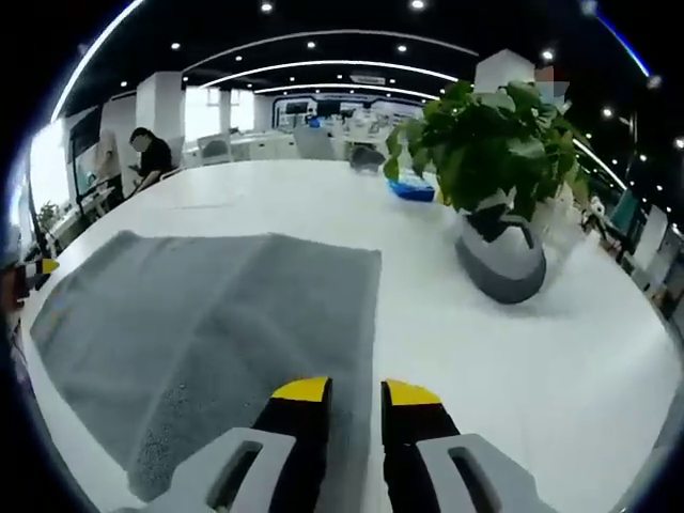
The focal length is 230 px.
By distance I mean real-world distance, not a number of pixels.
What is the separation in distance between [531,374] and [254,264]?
1.154 feet

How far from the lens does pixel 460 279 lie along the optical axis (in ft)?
0.922

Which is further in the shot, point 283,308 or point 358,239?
point 358,239

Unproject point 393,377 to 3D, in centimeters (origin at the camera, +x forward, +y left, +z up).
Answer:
(16.9, -3.5, -8.7)

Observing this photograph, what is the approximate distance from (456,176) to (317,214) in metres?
0.254

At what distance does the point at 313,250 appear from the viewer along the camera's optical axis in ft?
1.021

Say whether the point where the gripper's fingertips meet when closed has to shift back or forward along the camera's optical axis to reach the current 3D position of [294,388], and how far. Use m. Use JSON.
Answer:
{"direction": "back", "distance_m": 0.035}

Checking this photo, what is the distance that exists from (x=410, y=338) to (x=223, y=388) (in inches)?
6.76

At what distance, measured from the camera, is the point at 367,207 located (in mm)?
455

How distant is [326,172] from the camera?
2.275 ft

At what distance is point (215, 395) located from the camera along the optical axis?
5.36 inches

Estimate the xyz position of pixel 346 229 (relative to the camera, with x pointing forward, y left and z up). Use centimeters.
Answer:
(36.9, 0.6, 7.0)

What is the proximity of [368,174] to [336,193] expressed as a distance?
0.248 meters

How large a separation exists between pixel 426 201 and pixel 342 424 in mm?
526

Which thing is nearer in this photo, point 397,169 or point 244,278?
point 244,278

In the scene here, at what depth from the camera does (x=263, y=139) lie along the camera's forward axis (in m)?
2.149

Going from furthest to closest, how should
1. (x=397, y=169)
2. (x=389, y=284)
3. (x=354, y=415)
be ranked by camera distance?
1. (x=397, y=169)
2. (x=389, y=284)
3. (x=354, y=415)

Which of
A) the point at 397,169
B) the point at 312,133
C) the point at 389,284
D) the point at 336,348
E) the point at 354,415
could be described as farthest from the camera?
the point at 312,133

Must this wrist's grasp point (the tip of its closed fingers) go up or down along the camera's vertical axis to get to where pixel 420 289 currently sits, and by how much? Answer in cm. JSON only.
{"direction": "up", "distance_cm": 3.5}

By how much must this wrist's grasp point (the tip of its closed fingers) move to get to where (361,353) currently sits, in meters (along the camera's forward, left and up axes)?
(0.059, 0.002, -0.015)

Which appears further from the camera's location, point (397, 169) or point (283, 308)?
point (397, 169)

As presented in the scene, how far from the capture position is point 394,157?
0.408 metres

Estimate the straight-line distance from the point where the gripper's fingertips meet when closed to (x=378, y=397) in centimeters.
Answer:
5.0

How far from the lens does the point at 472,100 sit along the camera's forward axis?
8.57 inches

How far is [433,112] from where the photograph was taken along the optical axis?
307 millimetres

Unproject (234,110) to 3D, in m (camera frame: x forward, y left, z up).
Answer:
(3.794, 2.724, 3.792)

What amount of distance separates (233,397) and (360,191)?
0.512 meters
